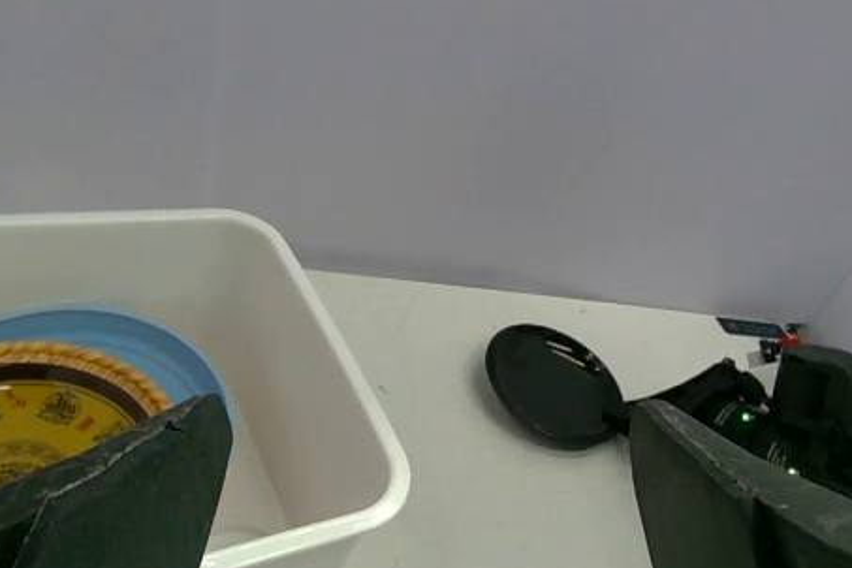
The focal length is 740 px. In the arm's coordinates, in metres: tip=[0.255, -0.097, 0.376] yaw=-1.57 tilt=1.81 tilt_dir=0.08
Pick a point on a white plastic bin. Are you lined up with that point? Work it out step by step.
White plastic bin: pixel (318, 471)
Where the gripper would land if lowered straight down: below the picture
Gap right in the picture ≈ -0.002 m
Gap up in the picture ≈ 0.210 m
Picture right, in the arm's axes = (cos(yaw), sin(yaw)) = (cos(-1.57), sin(-1.57)) = (0.001, -1.000)
Picture up, in the arm's axes = (-sin(yaw), cos(yaw)) = (1.000, 0.001)
Move = gap right × picture right + gap up × picture up = -0.002 × (0.001, -1.000) + 0.210 × (1.000, 0.001) = (0.210, 0.002) m
Goal = tip + move = (0.255, -0.097) + (0.210, 0.002) = (0.465, -0.095) m
Length of the move = √(0.210² + 0.002²) = 0.210 m
Lined up (within 0.02 m)? 0.210 ≥ 0.02, so no
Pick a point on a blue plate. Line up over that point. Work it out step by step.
Blue plate: pixel (125, 335)
Where the gripper would land if lowered straight down: below the picture
Gap right in the picture ≈ -0.147 m
Gap up in the picture ≈ 0.281 m
Picture right, in the arm's axes = (cos(yaw), sin(yaw)) = (cos(-1.57), sin(-1.57)) = (0.001, -1.000)
Picture up, in the arm's axes = (-sin(yaw), cos(yaw)) = (1.000, 0.001)
Move = gap right × picture right + gap up × picture up = -0.147 × (0.001, -1.000) + 0.281 × (1.000, 0.001) = (0.281, 0.147) m
Goal = tip + move = (0.255, -0.097) + (0.281, 0.147) = (0.536, 0.050) m
Length of the move = √(0.281² + 0.147²) = 0.317 m
Already lined up (within 0.02 m)? 0.317 ≥ 0.02, so no
